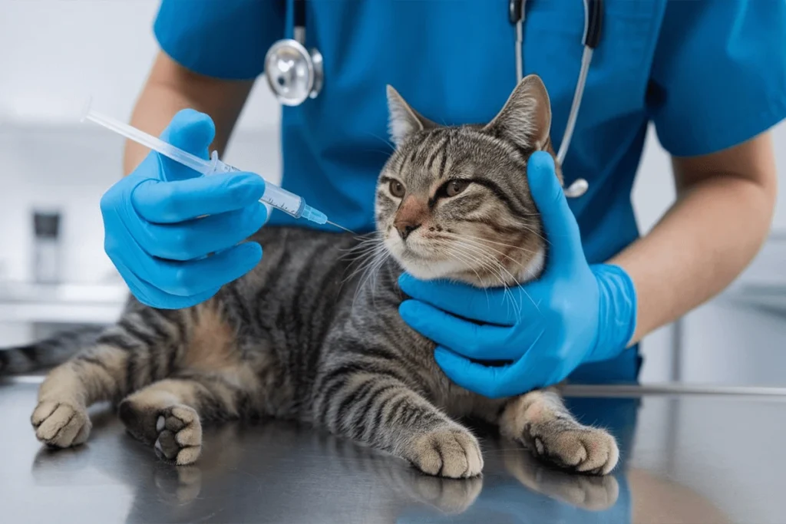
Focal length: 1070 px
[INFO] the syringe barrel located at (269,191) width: 1.2 centimeters
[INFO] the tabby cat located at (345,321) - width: 18.6 centimeters
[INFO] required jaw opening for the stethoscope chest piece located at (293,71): 4.6 centimeters
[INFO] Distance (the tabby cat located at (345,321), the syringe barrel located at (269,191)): 16.6 centimeters
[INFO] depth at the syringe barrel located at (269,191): 65.3 centimeters
